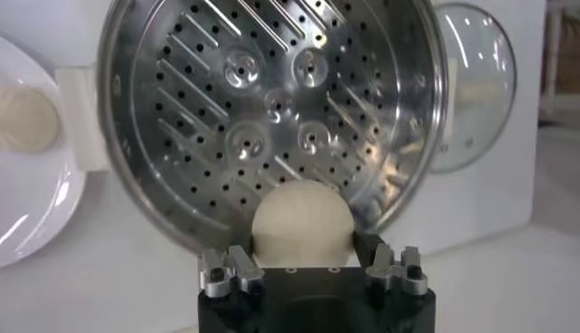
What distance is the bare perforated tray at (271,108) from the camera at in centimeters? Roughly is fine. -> 32 cm
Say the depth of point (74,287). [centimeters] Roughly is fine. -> 44 cm
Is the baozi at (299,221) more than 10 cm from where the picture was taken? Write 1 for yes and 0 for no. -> 1
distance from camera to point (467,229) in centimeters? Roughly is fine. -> 61 cm
